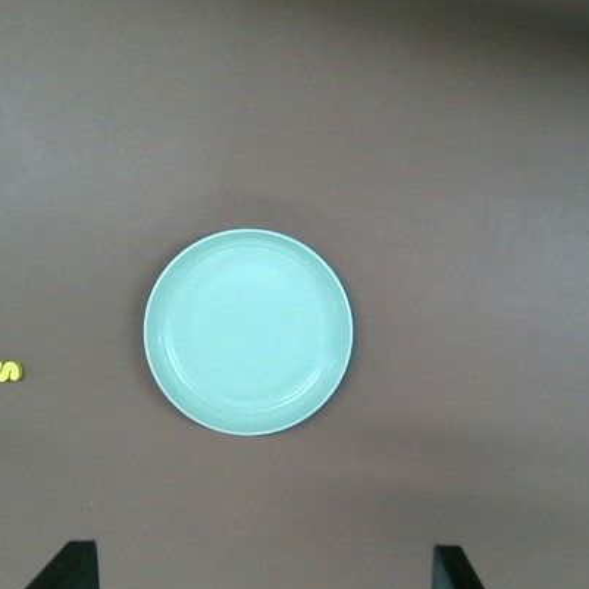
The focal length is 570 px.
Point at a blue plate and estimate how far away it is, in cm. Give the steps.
Location: (247, 318)
Opposite edges: (144, 331), (351, 331)
Size in pixels = 351 − 144 = 207 px
True size ≈ 19.7 cm
Distance = focal length × true size / size in pixels = 570 × 19.7 / 207 = 54.2 cm
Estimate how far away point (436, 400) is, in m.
0.593
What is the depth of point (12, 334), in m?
0.546
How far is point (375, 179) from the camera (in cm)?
55.7
